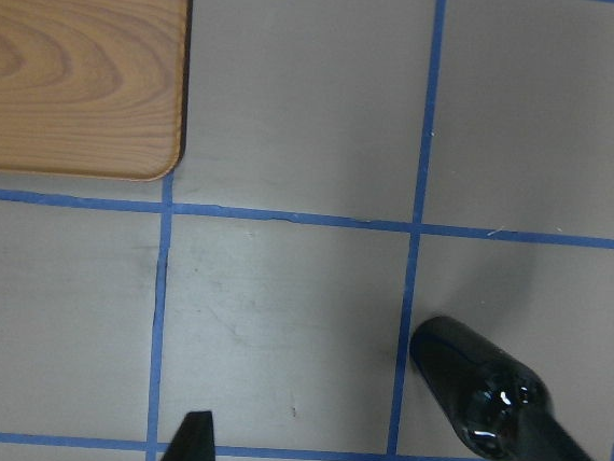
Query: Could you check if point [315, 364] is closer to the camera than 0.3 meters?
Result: no
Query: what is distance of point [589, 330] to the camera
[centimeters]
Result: 49.6 centimeters
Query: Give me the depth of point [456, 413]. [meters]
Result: 0.349 meters
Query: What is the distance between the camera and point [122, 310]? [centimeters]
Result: 48.4 centimeters
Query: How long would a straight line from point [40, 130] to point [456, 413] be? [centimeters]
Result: 43.1 centimeters
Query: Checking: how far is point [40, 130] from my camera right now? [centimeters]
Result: 46.7 centimeters
